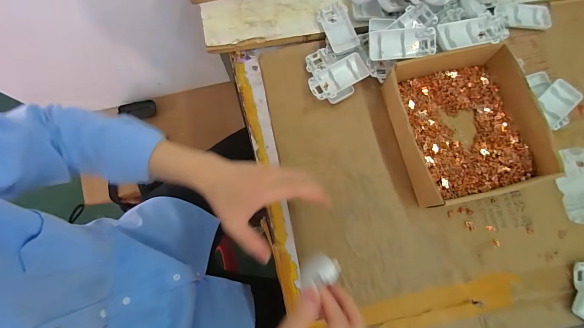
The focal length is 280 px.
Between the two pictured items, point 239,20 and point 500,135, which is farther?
point 239,20

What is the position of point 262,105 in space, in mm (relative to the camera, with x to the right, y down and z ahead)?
(-50, -98, 475)

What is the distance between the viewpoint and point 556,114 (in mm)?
430

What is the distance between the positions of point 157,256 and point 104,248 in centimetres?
8.3

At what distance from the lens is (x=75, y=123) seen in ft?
1.155

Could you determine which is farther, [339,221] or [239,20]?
[239,20]

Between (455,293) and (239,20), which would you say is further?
(239,20)

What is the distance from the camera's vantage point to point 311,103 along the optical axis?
470 mm

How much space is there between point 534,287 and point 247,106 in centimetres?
49.9

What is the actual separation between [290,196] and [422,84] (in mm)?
295

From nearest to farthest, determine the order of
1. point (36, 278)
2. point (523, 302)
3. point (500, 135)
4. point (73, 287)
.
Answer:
point (36, 278)
point (73, 287)
point (523, 302)
point (500, 135)

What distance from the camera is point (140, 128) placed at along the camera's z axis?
1.219 ft

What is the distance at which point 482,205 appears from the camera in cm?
42.3

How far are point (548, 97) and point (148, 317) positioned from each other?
2.291ft

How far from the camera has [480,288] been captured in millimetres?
394

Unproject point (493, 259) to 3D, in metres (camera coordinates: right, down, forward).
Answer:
(0.289, 0.137, 0.406)

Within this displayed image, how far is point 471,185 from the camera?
15.89 inches

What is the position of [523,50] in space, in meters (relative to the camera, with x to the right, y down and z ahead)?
(0.396, -0.195, 0.484)

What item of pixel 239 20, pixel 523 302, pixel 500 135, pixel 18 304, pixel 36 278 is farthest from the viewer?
pixel 239 20

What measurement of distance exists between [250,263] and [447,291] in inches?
23.88

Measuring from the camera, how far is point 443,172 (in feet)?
1.343

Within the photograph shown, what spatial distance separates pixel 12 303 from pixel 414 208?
0.462 meters

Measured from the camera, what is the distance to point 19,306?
24.4 centimetres
